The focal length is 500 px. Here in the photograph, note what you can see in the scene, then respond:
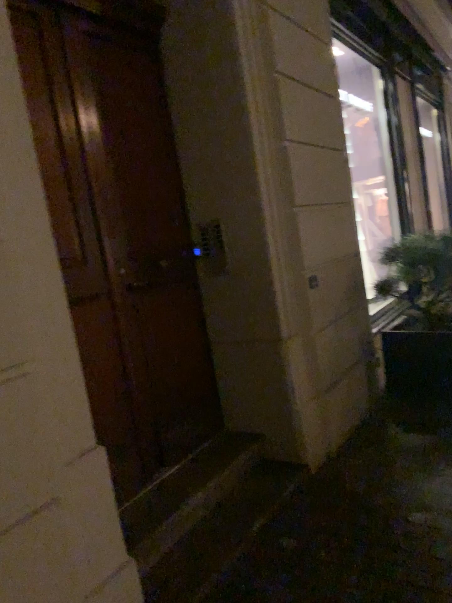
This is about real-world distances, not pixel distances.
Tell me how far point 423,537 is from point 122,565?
128 cm

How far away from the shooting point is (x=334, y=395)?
314 centimetres

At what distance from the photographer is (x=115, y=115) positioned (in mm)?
2582

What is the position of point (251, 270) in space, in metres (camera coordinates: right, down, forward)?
(0.16, -0.14, 2.89)

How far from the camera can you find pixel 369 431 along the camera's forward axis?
3311mm

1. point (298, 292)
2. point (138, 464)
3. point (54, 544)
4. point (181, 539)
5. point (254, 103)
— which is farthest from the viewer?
point (298, 292)

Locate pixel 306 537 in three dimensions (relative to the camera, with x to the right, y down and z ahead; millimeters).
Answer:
(363, 1084, 2244)

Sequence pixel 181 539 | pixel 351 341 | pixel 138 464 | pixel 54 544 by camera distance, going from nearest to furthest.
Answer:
pixel 54 544 → pixel 181 539 → pixel 138 464 → pixel 351 341

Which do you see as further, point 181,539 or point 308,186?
point 308,186

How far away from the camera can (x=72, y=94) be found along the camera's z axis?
7.72 ft

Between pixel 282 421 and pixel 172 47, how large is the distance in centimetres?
226

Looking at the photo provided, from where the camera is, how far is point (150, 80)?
285 cm

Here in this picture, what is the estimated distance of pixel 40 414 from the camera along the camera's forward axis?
4.57 ft

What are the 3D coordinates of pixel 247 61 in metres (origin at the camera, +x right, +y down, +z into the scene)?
(0.12, -1.26, 2.71)

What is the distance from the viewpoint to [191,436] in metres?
2.85

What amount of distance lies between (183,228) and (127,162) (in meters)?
0.55

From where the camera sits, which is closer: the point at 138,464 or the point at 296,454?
the point at 138,464

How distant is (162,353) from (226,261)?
2.21 feet

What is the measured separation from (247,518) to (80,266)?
1442 millimetres

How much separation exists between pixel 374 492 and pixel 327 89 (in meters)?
2.54

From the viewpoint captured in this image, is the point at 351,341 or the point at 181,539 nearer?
the point at 181,539

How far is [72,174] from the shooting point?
2311mm

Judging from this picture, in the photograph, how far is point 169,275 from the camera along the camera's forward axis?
2.84 meters
